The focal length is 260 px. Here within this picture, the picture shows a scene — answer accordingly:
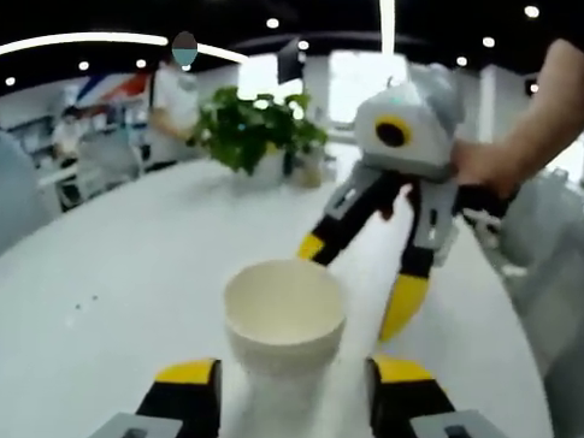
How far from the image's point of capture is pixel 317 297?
0.139 meters

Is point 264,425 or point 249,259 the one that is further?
point 249,259

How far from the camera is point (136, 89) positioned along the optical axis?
409.3 centimetres

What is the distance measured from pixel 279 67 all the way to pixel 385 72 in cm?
321.0

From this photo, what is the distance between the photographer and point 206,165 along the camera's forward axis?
1.135 meters

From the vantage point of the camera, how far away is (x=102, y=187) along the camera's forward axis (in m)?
1.792

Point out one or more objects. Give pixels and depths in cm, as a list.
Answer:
- potted green plant (258,129): 62.0 cm
- white table (93,318): 24.2 cm
- white paper cup (284,314): 12.9 cm

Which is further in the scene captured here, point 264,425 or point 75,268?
point 75,268

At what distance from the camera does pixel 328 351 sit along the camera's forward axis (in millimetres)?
120

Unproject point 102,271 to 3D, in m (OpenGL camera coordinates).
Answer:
(-0.321, -0.078, -0.341)

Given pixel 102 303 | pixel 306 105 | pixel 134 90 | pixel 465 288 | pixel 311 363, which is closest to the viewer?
pixel 311 363

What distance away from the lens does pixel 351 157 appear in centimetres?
128.6

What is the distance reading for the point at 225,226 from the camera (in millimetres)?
496

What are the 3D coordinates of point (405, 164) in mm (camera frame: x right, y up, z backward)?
(87, 44, -182)

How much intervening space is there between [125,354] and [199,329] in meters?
0.092

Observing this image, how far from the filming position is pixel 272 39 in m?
4.026

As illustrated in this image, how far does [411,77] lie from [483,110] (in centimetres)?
508.8

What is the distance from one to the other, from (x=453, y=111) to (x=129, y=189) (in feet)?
3.279
